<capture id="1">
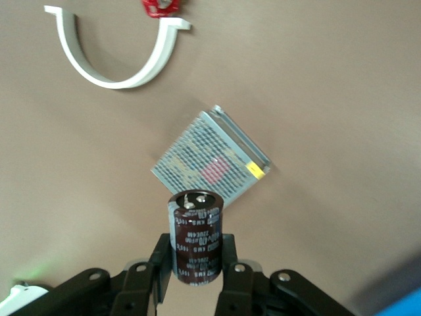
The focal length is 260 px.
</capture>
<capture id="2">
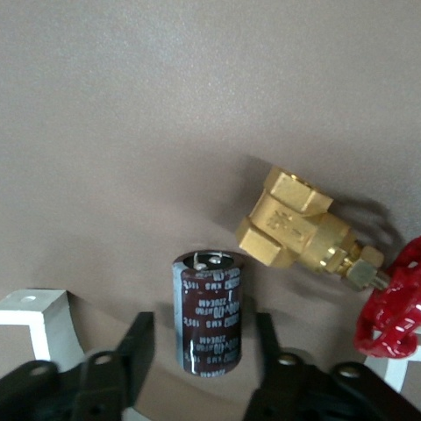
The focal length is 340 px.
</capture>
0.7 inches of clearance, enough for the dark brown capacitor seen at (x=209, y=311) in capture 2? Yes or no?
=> no
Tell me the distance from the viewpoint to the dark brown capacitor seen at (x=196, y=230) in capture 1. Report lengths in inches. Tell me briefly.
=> The camera is 5.1 inches from the dark brown capacitor seen at (x=196, y=230) in capture 1.
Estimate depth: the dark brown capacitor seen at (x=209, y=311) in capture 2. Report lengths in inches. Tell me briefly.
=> The depth is 5.2 inches.
